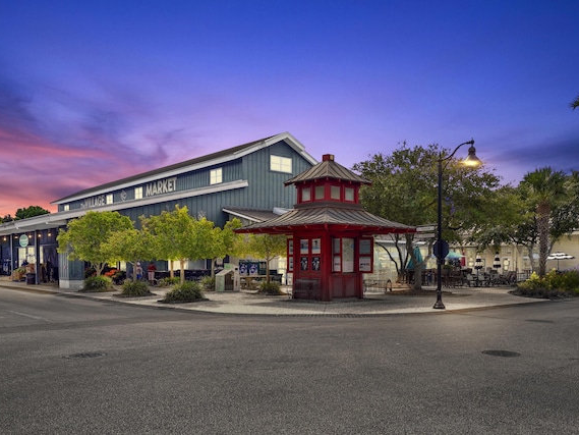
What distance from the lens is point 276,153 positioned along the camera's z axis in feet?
134

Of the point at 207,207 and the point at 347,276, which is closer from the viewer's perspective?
the point at 347,276

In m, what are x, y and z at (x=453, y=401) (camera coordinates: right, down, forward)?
(2.27, 2.55, 7.12)

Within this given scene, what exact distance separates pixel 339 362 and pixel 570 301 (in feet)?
65.7

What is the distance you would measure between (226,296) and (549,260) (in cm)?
3157

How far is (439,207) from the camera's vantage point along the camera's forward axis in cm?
2133

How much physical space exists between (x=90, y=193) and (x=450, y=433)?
2289 inches

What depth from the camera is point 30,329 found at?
602 inches

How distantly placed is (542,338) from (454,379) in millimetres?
5902

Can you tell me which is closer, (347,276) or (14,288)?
(347,276)

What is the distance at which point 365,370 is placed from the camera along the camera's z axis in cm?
912

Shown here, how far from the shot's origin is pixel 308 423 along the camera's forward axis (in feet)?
20.3

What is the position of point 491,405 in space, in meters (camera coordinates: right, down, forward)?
(2.74, 2.55, 6.96)

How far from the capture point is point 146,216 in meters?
41.4

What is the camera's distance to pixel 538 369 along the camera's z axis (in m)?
9.34

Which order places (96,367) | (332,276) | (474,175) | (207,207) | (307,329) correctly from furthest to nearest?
(207,207)
(474,175)
(332,276)
(307,329)
(96,367)

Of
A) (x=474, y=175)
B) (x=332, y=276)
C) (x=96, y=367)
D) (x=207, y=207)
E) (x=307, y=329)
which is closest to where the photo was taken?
(x=96, y=367)

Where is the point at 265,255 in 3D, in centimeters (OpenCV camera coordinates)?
(-137, 212, 2890)

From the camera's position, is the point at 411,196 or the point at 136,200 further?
the point at 136,200

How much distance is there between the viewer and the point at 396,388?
780 cm

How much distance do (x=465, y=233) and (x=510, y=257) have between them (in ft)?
16.4

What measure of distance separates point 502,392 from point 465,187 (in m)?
21.2

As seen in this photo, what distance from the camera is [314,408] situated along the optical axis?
22.4ft
